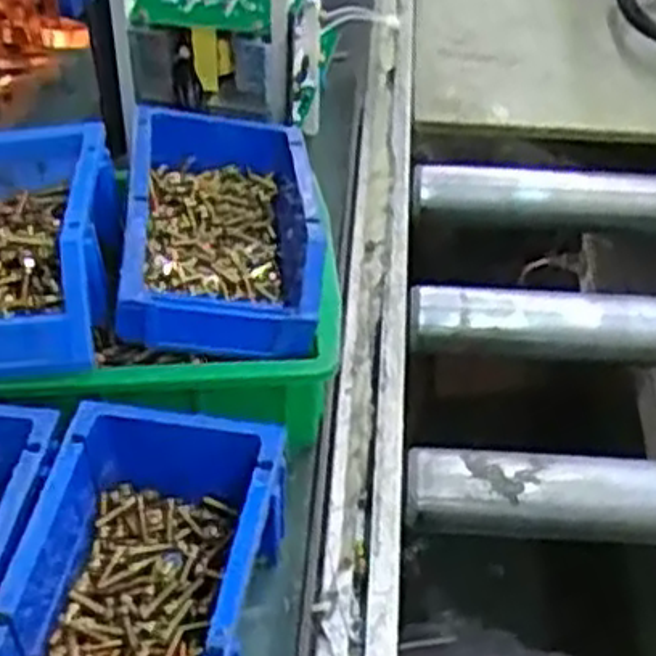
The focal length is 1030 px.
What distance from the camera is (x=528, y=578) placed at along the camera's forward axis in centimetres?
142.5

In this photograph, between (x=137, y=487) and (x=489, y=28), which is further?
(x=489, y=28)

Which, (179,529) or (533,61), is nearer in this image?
(179,529)

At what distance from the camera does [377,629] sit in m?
0.503

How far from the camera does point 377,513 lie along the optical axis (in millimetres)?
556

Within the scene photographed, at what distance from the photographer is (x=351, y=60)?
2.767ft

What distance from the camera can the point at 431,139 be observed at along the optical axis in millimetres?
849

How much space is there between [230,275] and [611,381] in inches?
37.57

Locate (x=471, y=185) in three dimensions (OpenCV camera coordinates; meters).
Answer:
(0.113, -0.112, 0.810)

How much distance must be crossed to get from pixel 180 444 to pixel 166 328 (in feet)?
0.193

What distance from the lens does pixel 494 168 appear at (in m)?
0.825

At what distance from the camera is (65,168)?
57.4 centimetres

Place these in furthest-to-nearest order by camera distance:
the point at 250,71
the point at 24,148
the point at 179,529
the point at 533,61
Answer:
the point at 533,61 > the point at 250,71 > the point at 24,148 > the point at 179,529

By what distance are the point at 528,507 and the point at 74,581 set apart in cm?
26.2

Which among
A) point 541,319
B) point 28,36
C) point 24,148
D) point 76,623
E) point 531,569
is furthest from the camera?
point 531,569

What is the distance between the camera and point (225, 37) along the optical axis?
0.634 metres

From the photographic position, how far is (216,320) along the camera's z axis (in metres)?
0.500

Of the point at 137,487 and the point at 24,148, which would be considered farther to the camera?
the point at 24,148

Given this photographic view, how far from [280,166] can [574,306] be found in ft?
0.783

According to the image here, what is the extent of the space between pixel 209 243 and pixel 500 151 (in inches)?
14.00

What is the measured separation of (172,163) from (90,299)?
0.393ft

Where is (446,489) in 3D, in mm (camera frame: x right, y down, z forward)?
(68, 94, 593)

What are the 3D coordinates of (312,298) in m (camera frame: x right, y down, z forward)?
(-0.008, -0.015, 0.502)
